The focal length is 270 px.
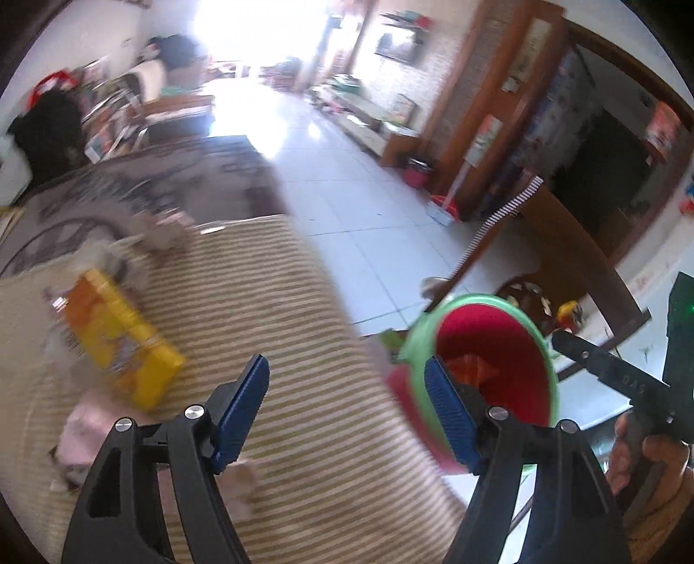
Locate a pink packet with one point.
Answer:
(83, 434)

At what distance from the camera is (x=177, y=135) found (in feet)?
4.52

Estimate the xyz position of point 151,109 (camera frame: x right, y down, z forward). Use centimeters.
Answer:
(-133.9, -125.0, 112.5)

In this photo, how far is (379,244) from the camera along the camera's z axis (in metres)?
1.60

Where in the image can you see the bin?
(477, 300)

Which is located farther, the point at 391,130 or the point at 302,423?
the point at 391,130

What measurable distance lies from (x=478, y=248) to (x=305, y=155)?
2020mm

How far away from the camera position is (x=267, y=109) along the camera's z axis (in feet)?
8.95

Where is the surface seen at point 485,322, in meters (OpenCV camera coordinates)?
(0.208, 0.044, 0.363)

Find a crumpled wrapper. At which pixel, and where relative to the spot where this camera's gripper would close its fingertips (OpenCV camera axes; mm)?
[165,230], offset (-229, -113, 144)

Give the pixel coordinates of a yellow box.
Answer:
[122,339]

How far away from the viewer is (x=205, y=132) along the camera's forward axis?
1.49 metres

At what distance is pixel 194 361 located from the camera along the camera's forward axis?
0.786ft

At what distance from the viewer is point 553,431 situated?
0.06m

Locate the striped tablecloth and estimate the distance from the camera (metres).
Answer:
(282, 304), 0.311 metres

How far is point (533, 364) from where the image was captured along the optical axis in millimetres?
317

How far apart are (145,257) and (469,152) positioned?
227.8 cm

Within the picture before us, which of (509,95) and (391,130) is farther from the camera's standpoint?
(391,130)

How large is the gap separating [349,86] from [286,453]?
3780 millimetres

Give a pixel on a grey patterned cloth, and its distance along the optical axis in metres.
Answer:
(130, 187), 0.359 metres

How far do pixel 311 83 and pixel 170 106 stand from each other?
339.0 centimetres

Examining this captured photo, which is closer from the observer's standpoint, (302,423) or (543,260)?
(302,423)

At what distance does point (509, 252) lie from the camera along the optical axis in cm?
208.7
